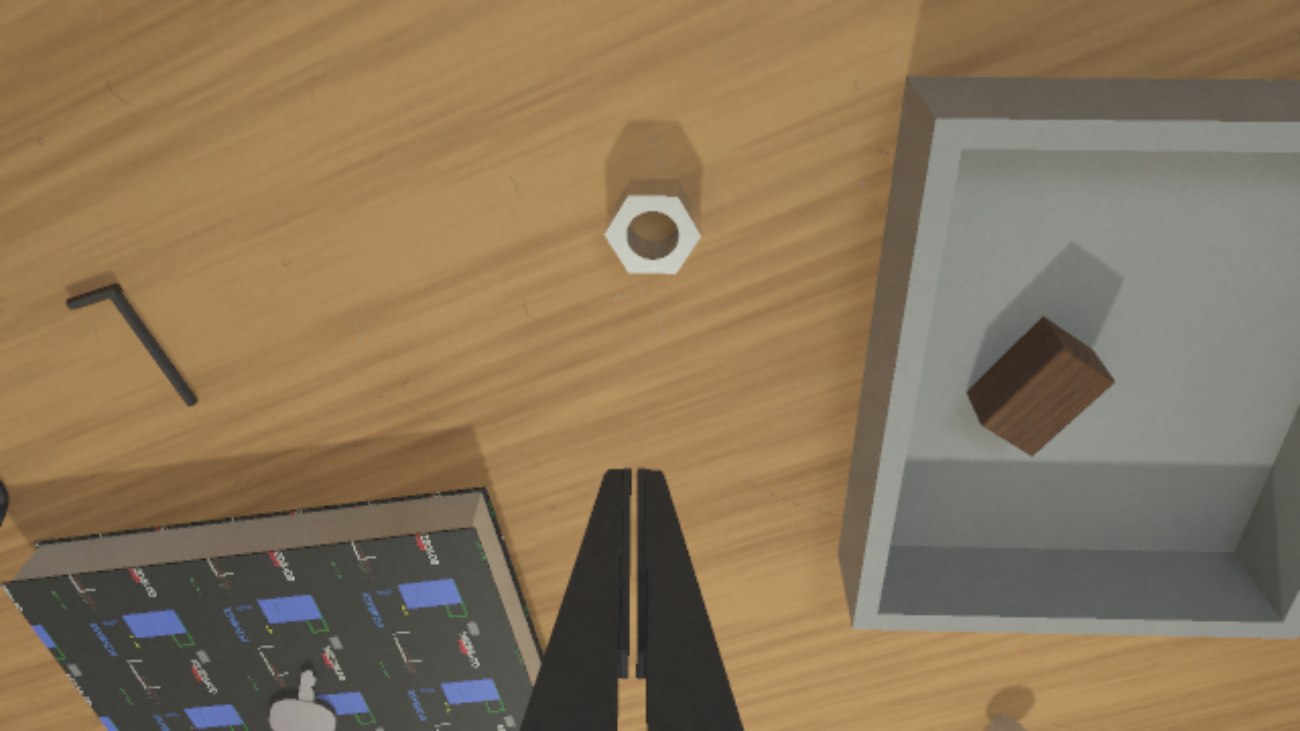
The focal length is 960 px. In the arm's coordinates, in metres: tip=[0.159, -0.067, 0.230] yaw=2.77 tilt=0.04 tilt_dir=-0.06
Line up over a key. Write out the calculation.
Key: at (303, 709)
Going straight down, the gripper lands at: (657, 117)
Gap right in the image ≈ -0.141 m
Gap up in the image ≈ -0.245 m
Image right, in the arm's axes = (cos(yaw), sin(yaw)) = (cos(2.77), sin(2.77)) = (-0.932, 0.363)
Image up, in the arm's axes = (-sin(yaw), cos(yaw)) = (-0.363, -0.932)
Move = gap right × image right + gap up × image up = -0.141 × (-0.932, 0.363) + (-0.245) × (-0.363, -0.932) = (0.220, 0.177) m
New position = tip + move = (0.159, -0.067) + (0.220, 0.177) = (0.379, 0.110) m
Distance to move = √(0.220² + 0.177²) = 0.282 m
Lined up already (within 0.02 m)? 0.282 ≥ 0.02, so no
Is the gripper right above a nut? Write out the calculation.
Nut: at (648, 250)
Going straight down, the gripper lands at: (657, 117)
Gap right in the image ≈ -0.001 m
Gap up in the image ≈ -0.040 m
Image right, in the arm's axes = (cos(yaw), sin(yaw)) = (cos(2.77), sin(2.77)) = (-0.932, 0.363)
Image up, in the arm's axes = (-sin(yaw), cos(yaw)) = (-0.363, -0.932)
Move = gap right × image right + gap up × image up = -0.001 × (-0.932, 0.363) + (-0.040) × (-0.363, -0.932) = (0.015, 0.037) m
New position = tip + move = (0.159, -0.067) + (0.015, 0.037) = (0.174, -0.030) m
Distance to move = √(0.015² + 0.037²) = 0.040 m
Lined up (within 0.02 m)? 0.040 ≥ 0.02, so no
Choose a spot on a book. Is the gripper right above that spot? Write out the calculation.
Book: at (291, 604)
Going straight down, the gripper lands at: (657, 117)
Gap right in the image ≈ -0.136 m
Gap up in the image ≈ -0.186 m
Image right, in the arm's axes = (cos(yaw), sin(yaw)) = (cos(2.77), sin(2.77)) = (-0.932, 0.363)
Image up, in the arm's axes = (-sin(yaw), cos(yaw)) = (-0.363, -0.932)
Move = gap right × image right + gap up × image up = -0.136 × (-0.932, 0.363) + (-0.186) × (-0.363, -0.932) = (0.194, 0.124) m
New position = tip + move = (0.159, -0.067) + (0.194, 0.124) = (0.353, 0.057) m
Distance to move = √(0.194² + 0.124²) = 0.230 m
Lined up (within 0.02 m)? 0.230 ≥ 0.02, so no
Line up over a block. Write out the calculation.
Block: at (1038, 386)
Going straight down, the gripper lands at: (657, 117)
Gap right in the image ≈ 0.124 m
Gap up in the image ≈ -0.076 m
Image right, in the arm's axes = (cos(yaw), sin(yaw)) = (cos(2.77), sin(2.77)) = (-0.932, 0.363)
Image up, in the arm's axes = (-sin(yaw), cos(yaw)) = (-0.363, -0.932)
Move = gap right × image right + gap up × image up = 0.124 × (-0.932, 0.363) + (-0.076) × (-0.363, -0.932) = (-0.088, 0.116) m
New position = tip + move = (0.159, -0.067) + (-0.088, 0.116) = (0.071, 0.049) m
Distance to move = √((-0.088)² + 0.116²) = 0.146 m
Lined up already (within 0.02 m)? 0.146 ≥ 0.02, so no
